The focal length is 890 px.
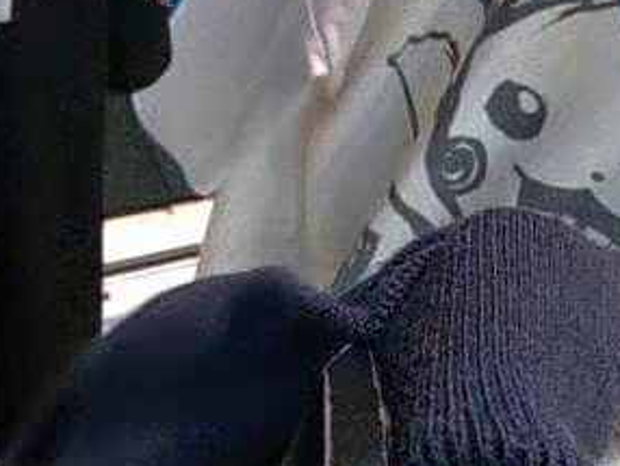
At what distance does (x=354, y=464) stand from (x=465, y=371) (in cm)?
1.5

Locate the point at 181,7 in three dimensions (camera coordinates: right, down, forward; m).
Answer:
(-0.081, -0.141, 0.557)

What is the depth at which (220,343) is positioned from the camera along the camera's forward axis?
0.407 feet

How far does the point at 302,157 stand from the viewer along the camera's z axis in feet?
1.931

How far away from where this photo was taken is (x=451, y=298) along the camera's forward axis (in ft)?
0.328

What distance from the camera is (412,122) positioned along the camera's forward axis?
0.522 metres

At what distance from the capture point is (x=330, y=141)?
565 mm

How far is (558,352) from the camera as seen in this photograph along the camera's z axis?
0.093 meters

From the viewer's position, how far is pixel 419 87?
1.660 ft

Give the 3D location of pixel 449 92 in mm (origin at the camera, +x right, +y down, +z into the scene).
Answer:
(77, -79, 490)

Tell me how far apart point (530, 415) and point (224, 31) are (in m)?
0.502

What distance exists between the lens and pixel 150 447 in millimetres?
129

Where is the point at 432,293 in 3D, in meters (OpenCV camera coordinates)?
(0.014, 0.007, 0.104)

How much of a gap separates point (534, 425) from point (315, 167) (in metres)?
0.509

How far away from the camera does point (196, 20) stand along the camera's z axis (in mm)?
557

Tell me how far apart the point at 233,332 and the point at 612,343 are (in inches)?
1.98

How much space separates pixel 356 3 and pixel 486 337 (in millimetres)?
429
